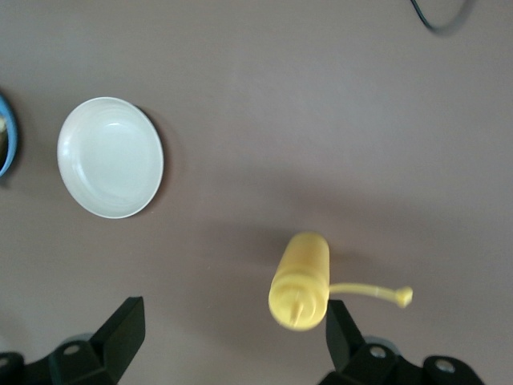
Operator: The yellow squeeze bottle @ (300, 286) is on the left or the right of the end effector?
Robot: right
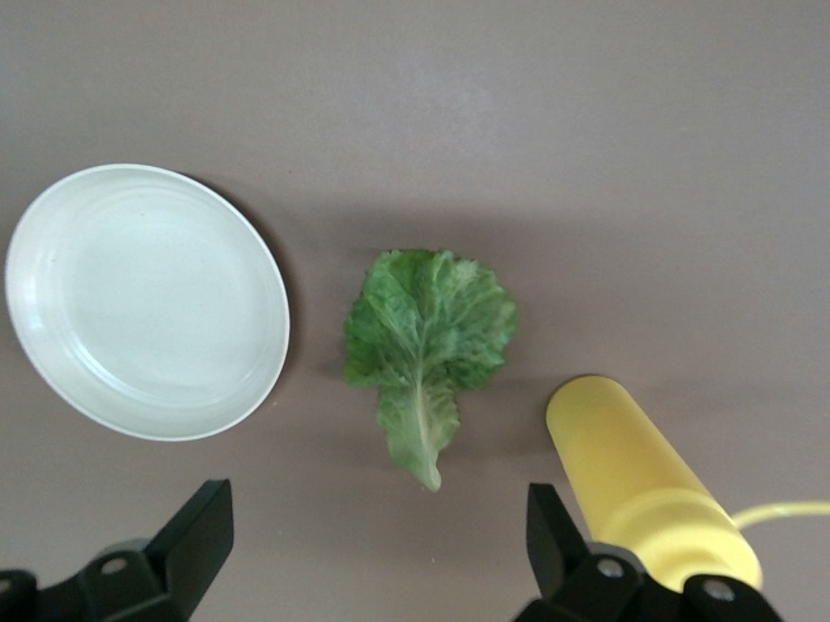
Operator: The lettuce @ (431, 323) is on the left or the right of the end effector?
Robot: right
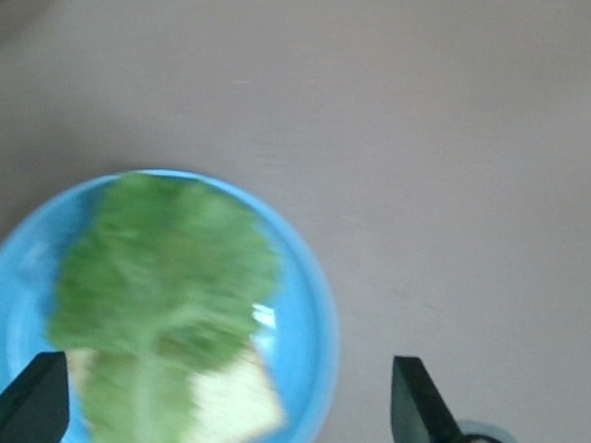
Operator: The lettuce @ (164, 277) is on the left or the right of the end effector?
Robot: left
